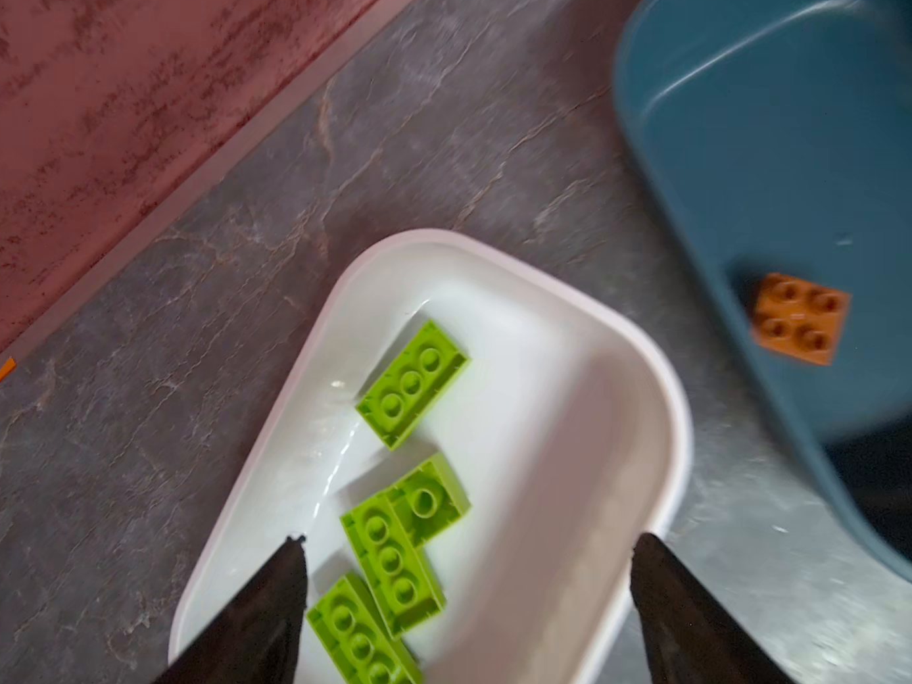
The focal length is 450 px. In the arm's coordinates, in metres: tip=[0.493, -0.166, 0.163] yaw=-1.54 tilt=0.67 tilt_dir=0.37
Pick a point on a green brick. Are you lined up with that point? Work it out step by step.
Green brick: at (371, 658)
Spot straight below the gripper: (536, 458)
Gap right in the image ≈ -0.087 m
Gap up in the image ≈ -0.096 m
Image right, in the arm's axes = (cos(yaw), sin(yaw)) = (cos(-1.54), sin(-1.54)) = (0.031, -1.000)
Image up, in the arm's axes = (-sin(yaw), cos(yaw)) = (1.000, 0.031)
Move = gap right · image right + gap up · image up = -0.087 · (0.031, -1.000) + (-0.096) · (1.000, 0.031) = (-0.099, 0.084) m
Target = tip + move = (0.493, -0.166) + (-0.099, 0.084) = (0.394, -0.082) m
Length of the move = √((-0.099)² + 0.084²) = 0.130 m
Lined up (within 0.02 m)? 0.130 ≥ 0.02, so no
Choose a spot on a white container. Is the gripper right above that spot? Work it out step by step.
White container: at (560, 430)
Spot straight below the gripper: (536, 458)
Gap right in the image ≈ 0.013 m
Gap up in the image ≈ 0.014 m
Image right, in the arm's axes = (cos(yaw), sin(yaw)) = (cos(-1.54), sin(-1.54)) = (0.031, -1.000)
Image up, in the arm's axes = (-sin(yaw), cos(yaw)) = (1.000, 0.031)
Move = gap right · image right + gap up · image up = 0.013 · (0.031, -1.000) + 0.014 · (1.000, 0.031) = (0.014, -0.013) m
Target = tip + move = (0.493, -0.166) + (0.014, -0.013) = (0.507, -0.179) m
Length of the move = √(0.014² + (-0.013)²) = 0.019 m
Lined up (within 0.02 m)? 0.019 < 0.02, so yes
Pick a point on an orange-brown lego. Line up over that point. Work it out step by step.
Orange-brown lego: at (801, 312)
Spot straight below the gripper: (536, 458)
Gap right in the image ≈ 0.121 m
Gap up in the image ≈ 0.065 m
Image right, in the arm's axes = (cos(yaw), sin(yaw)) = (cos(-1.54), sin(-1.54)) = (0.031, -1.000)
Image up, in the arm's axes = (-sin(yaw), cos(yaw)) = (1.000, 0.031)
Move = gap right · image right + gap up · image up = 0.121 · (0.031, -1.000) + 0.065 · (1.000, 0.031) = (0.069, -0.119) m
Target = tip + move = (0.493, -0.166) + (0.069, -0.119) = (0.562, -0.285) m
Length of the move = √(0.069² + (-0.119)²) = 0.138 m
Lined up before the move (within 0.02 m)? 0.138 ≥ 0.02, so no
